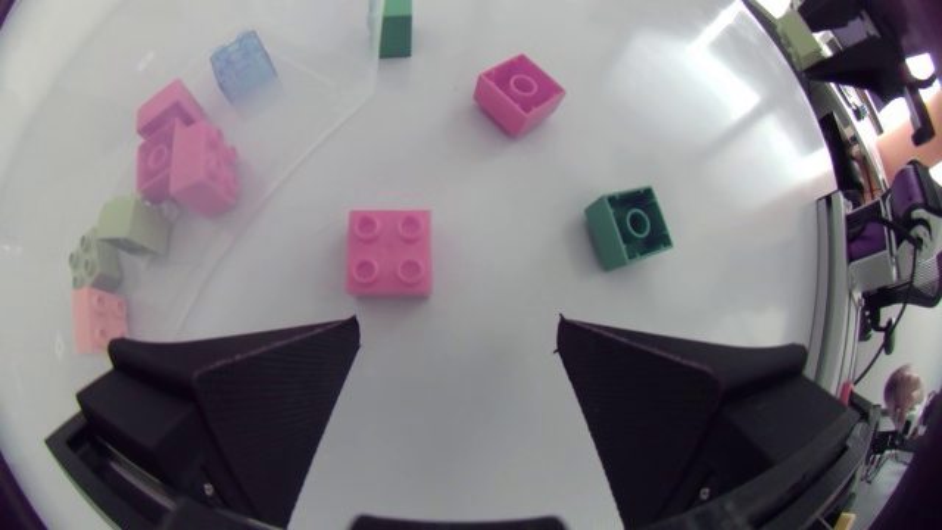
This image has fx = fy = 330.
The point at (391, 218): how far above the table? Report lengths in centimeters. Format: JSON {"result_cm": 2.0}
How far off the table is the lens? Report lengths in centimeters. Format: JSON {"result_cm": 13.6}
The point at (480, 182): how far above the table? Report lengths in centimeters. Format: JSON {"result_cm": 0.0}
